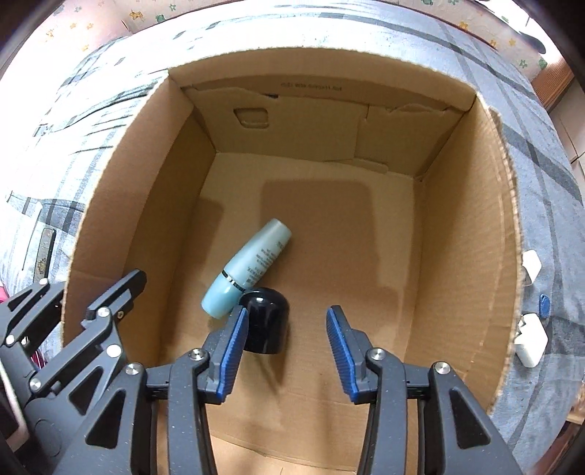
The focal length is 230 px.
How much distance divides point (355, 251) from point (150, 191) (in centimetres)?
16.1

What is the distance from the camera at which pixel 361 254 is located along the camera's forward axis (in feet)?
0.564

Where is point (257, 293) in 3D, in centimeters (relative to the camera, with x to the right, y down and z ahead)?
(-2.0, 2.5, 14.2)

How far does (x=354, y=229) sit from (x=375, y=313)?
0.227 ft

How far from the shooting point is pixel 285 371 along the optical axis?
16.0 centimetres

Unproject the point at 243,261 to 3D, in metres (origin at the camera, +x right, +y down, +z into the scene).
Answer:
(-0.031, 0.005, 0.155)

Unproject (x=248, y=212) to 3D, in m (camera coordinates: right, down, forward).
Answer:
(-0.035, -0.035, 0.192)

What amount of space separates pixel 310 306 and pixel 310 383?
6.3cm

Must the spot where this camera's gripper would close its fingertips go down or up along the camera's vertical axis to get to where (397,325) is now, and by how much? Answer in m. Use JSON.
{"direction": "down", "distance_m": 0.020}

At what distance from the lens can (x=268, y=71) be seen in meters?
0.108

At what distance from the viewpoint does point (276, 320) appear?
139mm

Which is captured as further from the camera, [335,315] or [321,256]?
[321,256]

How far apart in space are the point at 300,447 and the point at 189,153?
0.276 meters

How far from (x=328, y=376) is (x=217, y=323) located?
3.93 inches

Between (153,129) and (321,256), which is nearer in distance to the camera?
(153,129)

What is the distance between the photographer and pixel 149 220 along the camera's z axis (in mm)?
142

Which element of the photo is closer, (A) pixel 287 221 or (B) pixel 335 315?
(B) pixel 335 315

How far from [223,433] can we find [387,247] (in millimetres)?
222

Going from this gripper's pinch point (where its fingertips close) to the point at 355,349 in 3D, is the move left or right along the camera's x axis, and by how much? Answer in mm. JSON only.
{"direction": "right", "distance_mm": 26}

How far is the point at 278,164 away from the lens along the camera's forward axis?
19.9cm

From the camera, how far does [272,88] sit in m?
0.123

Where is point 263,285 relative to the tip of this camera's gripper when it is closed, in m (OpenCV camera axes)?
(-0.021, -0.011, 0.047)

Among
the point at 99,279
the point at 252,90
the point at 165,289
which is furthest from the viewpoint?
the point at 165,289

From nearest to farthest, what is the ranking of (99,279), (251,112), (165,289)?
(99,279)
(251,112)
(165,289)

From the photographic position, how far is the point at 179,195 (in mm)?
173

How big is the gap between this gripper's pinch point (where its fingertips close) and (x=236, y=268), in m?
0.052

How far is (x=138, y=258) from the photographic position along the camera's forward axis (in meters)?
0.136
